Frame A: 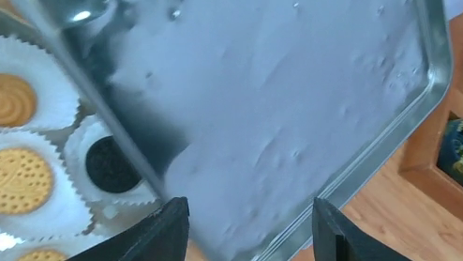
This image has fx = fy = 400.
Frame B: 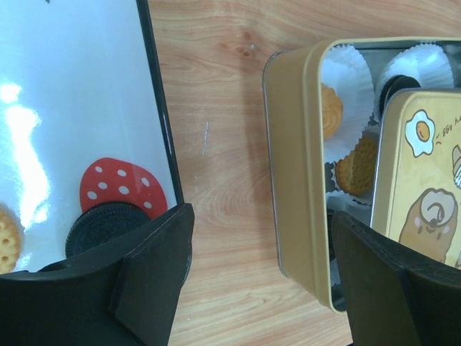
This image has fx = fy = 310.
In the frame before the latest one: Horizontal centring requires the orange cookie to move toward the right.
